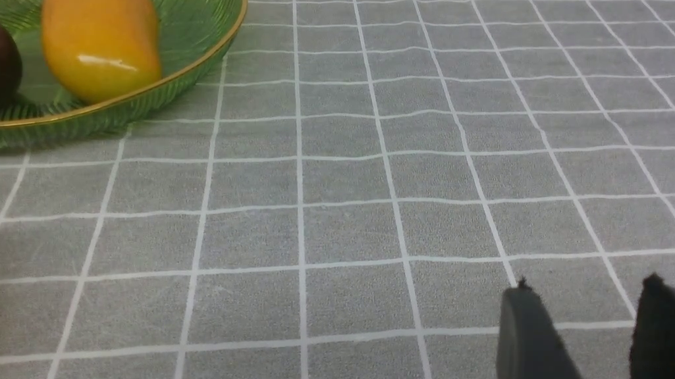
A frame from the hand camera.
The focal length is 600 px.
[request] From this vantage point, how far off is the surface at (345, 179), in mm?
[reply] About 336 millimetres.
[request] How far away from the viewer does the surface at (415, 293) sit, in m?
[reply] About 0.278 metres.
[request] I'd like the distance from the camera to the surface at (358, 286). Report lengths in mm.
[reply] About 281 millimetres.
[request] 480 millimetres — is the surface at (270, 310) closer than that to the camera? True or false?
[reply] True.
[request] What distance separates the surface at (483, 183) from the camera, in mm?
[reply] About 334 millimetres.
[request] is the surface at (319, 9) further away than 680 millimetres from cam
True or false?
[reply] False.
